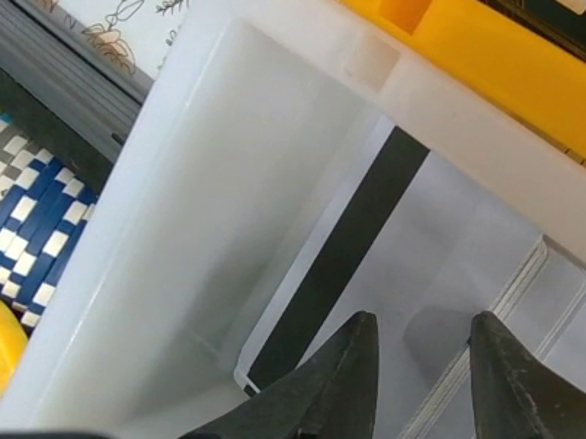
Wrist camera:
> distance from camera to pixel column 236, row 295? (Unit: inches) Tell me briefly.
In this image, the depth of pixel column 236, row 295 is roughly 6.6 inches.
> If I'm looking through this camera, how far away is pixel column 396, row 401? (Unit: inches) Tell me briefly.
Pixel column 396, row 401 has a depth from the camera of 6.5 inches.
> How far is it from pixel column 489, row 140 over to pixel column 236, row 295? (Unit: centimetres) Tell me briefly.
Pixel column 236, row 295 lies at a distance from pixel column 489, row 140 of about 9.9 centimetres.
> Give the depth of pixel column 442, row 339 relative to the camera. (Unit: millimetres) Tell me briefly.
Pixel column 442, row 339 has a depth from the camera of 158 millimetres.
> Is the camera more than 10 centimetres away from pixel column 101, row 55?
yep
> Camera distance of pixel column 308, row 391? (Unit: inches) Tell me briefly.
From the lens, pixel column 308, row 391 is about 3.7 inches away.
